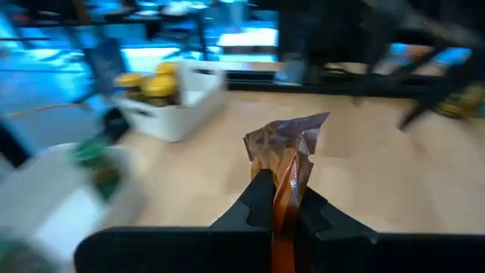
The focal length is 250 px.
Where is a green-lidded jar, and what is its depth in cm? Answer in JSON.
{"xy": [92, 158], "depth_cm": 27.2}
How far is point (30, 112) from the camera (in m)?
2.435
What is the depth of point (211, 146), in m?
0.444
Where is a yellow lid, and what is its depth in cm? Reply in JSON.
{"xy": [129, 80], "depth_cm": 43.4}
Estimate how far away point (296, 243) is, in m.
0.072
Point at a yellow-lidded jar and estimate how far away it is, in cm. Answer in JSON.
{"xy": [161, 86], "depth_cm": 40.8}
